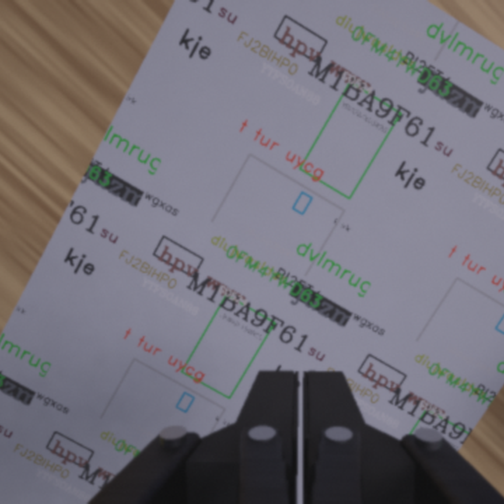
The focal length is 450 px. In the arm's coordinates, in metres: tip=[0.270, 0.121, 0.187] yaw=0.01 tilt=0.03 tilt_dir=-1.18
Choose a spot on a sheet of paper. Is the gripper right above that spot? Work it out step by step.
Sheet of paper: pixel (294, 240)
Spot straight below the gripper: (299, 309)
Error right in the picture ≈ -0.002 m
Error up in the picture ≈ 0.031 m
Picture right, in the arm's axes = (cos(yaw), sin(yaw)) = (cos(0.01), sin(0.01)) = (1.000, 0.010)
Picture up, in the arm's axes = (-sin(yaw), cos(yaw)) = (-0.010, 1.000)
Move = error right * picture right + error up * picture up = -0.002 * (1.000, 0.010) + 0.031 * (-0.010, 1.000) = (-0.002, 0.031) m
Goal = tip + move = (0.270, 0.121) + (-0.002, 0.031) = (0.268, 0.152) m
Length of the move = sqrt((-0.002)^2 + 0.031^2) = 0.031 m
Lined up (within 0.02 m)? 0.031 >= 0.02, so no
